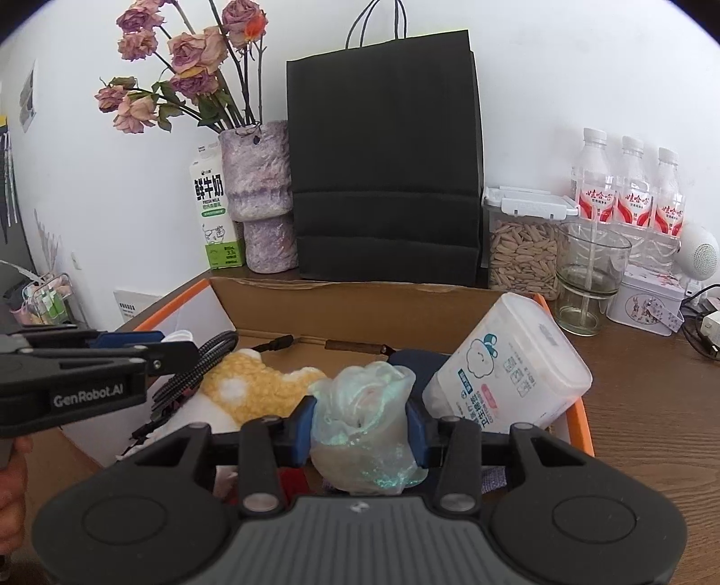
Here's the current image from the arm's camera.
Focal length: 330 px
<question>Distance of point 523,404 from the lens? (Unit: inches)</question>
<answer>5.4 in</answer>
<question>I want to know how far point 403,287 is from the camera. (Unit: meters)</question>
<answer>0.279 m</answer>
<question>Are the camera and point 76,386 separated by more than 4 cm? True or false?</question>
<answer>true</answer>
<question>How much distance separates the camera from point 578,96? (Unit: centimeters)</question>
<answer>30.4 cm</answer>
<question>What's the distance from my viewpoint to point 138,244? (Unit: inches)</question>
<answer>32.3 in</answer>
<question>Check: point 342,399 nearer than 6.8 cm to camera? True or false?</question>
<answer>false</answer>
